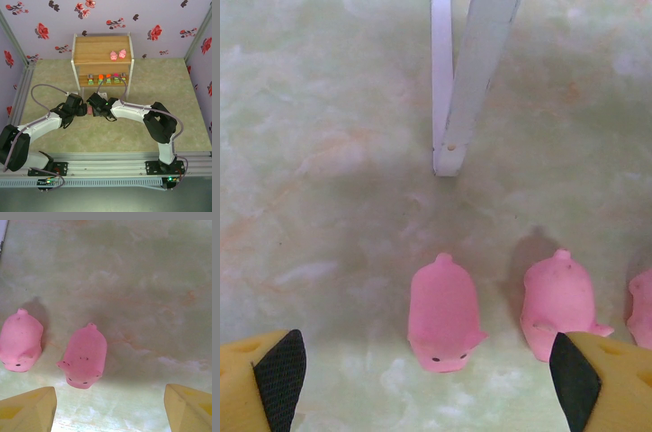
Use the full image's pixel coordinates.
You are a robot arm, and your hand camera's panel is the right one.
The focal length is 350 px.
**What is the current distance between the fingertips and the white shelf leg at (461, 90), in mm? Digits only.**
74

